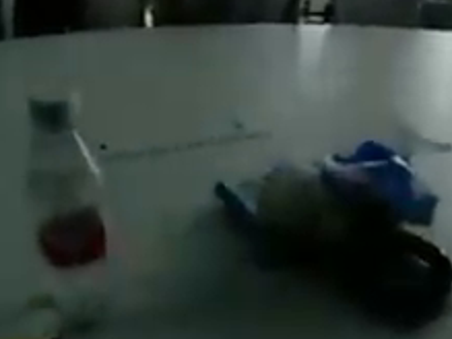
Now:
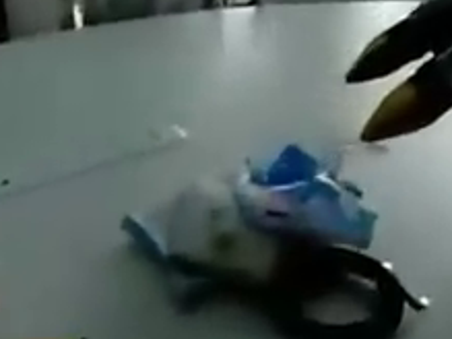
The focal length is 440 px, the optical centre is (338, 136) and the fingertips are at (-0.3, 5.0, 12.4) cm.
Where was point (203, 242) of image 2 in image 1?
[291, 208]
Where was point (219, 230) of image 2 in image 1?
[308, 198]
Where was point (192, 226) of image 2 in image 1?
[283, 194]
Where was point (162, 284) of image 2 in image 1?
[245, 244]
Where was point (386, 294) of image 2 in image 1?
[438, 274]
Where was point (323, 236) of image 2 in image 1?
[394, 209]
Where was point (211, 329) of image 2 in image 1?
[284, 287]
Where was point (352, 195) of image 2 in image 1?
[421, 180]
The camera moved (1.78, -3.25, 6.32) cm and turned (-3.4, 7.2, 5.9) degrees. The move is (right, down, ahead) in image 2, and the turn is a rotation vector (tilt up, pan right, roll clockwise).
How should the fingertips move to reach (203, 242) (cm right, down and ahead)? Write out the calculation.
In image 1: (291, 208)
Lens distortion: too large to triangulate
Estimated depth ≈ 31.2 cm
Right of the camera ≈ -10.1 cm
Down from the camera ≈ 7.9 cm
From the fingertips = (right, down, depth) − fingertips = (-10.1, 7.9, 31.2) − (-0.3, 5.0, 12.4) = (-9.8, 2.9, 18.8) cm
Between the fingers? no
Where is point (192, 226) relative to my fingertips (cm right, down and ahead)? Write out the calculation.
In image 1: (283, 194)
Lens distortion: too large to triangulate
Estimated depth ≈ 31.1 cm
Right of the camera ≈ -10.8 cm
Down from the camera ≈ 6.7 cm
From the fingertips = (right, down, depth) − fingertips = (-10.8, 6.7, 31.1) − (-0.3, 5.0, 12.4) = (-10.5, 1.7, 18.7) cm
Between the fingers? no
